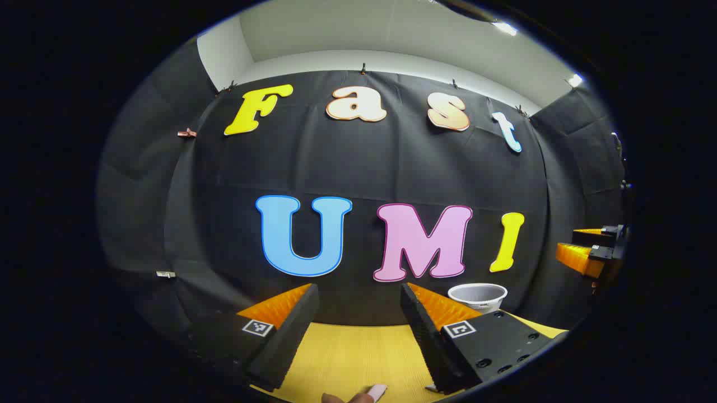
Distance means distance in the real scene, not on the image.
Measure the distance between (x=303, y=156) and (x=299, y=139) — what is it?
0.059m

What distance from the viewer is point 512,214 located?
16.51 inches

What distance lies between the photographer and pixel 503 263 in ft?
1.361

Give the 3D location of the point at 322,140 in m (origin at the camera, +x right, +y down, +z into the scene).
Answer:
(-0.095, -0.193, 0.437)

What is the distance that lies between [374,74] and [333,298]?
828 mm

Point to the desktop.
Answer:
(347,352)

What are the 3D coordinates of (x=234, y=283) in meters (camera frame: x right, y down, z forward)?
(-0.399, 0.288, 0.424)

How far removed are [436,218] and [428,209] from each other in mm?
33

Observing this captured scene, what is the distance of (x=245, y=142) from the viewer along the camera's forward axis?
43.0cm

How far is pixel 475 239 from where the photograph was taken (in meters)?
0.439

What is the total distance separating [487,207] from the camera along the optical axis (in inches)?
17.38

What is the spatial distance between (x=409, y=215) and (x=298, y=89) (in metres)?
0.563

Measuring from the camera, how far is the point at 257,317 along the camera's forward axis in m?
0.075

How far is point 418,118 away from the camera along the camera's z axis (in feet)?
1.479

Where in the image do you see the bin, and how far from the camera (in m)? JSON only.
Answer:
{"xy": [477, 296], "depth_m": 0.411}

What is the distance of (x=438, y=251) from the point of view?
17.10 inches
